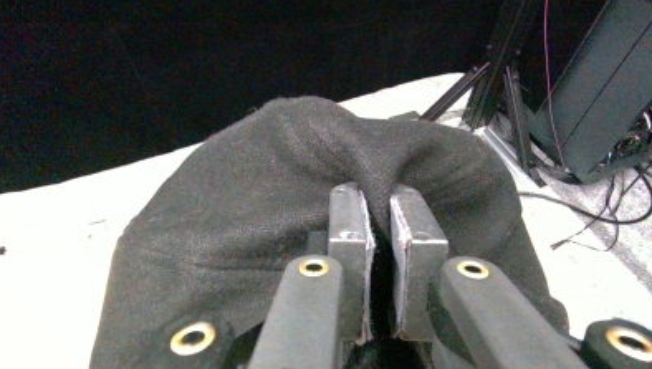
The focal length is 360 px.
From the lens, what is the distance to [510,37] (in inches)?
44.71

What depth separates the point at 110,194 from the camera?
1.078 meters

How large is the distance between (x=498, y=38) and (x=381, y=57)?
395mm

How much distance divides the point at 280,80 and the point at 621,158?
1.187m

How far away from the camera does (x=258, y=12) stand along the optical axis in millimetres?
932

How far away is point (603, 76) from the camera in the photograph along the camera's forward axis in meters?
1.030

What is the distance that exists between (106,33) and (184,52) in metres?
0.173

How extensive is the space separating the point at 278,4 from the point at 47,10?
50.5 centimetres

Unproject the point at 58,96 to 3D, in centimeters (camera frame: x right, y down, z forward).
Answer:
(-66.9, -22.0, 91.1)

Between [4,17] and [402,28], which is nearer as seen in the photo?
[4,17]

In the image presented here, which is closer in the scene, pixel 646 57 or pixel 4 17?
pixel 4 17

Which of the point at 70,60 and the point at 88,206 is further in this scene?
the point at 88,206

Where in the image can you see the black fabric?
(316,159)

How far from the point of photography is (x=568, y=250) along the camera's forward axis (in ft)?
3.635

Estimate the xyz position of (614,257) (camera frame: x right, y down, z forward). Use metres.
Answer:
(0.901, 0.227, 1.091)

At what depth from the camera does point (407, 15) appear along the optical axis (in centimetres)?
109.5

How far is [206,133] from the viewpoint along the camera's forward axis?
1.174 m

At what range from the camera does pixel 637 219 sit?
1179mm
